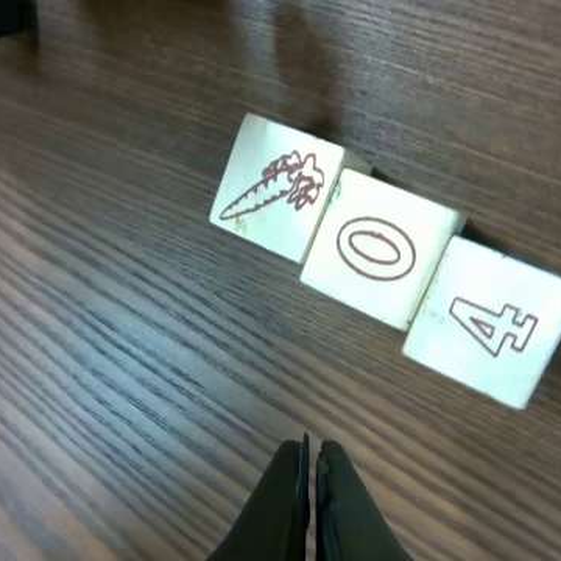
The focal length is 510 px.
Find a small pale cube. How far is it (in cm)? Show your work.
Position in the image: (287, 164)
Endpoints: (262, 245), (311, 135)
Size in the image = √((311 - 262)² + (245 - 135)²) = 120 px
Real size ≈ 2.9 cm
Depth = focal length × real size / size in the image = 510 × 2.9 / 120 = 12.3 cm
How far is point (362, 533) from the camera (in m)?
0.061
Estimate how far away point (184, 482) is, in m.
0.178
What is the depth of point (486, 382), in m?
0.111
